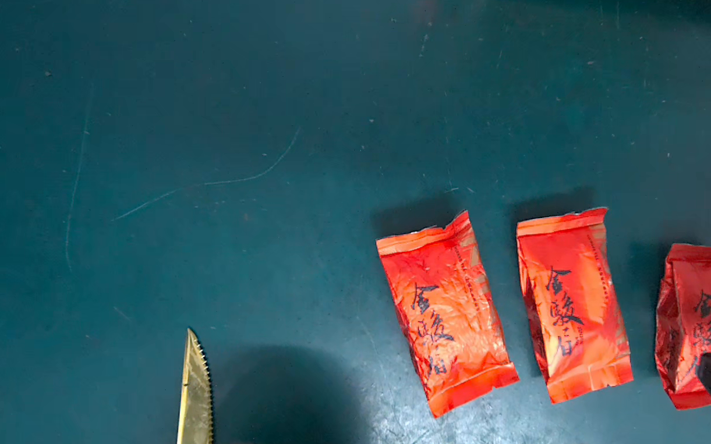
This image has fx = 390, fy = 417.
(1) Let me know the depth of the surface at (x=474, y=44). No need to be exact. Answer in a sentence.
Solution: The surface at (x=474, y=44) appears at a camera distance of 0.23 metres.
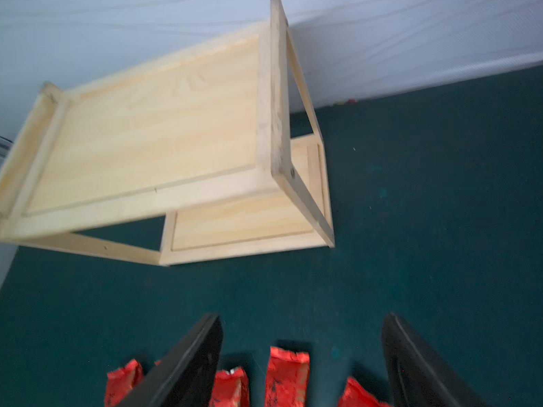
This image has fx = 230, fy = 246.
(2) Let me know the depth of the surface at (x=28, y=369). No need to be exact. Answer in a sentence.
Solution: The surface at (x=28, y=369) appears at a camera distance of 0.47 metres.
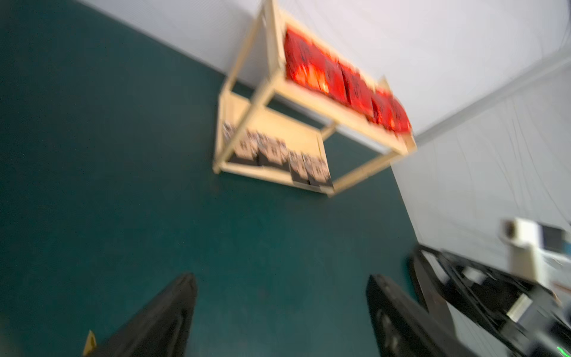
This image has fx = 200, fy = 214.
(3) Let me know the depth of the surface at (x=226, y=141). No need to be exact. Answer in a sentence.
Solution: The surface at (x=226, y=141) appears at a camera distance of 0.38 metres.
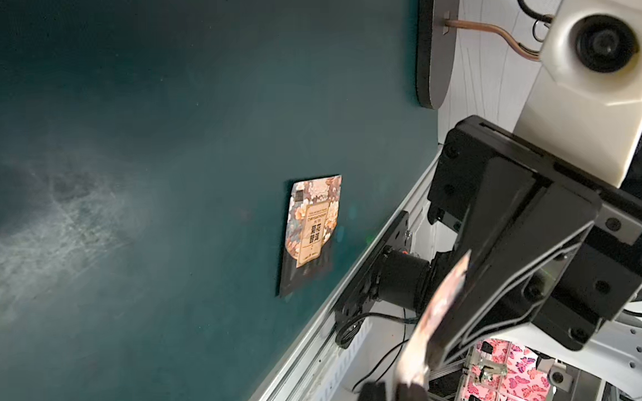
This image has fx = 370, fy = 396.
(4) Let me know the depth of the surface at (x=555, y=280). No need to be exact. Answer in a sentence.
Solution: The surface at (x=555, y=280) appears at a camera distance of 0.14 metres.
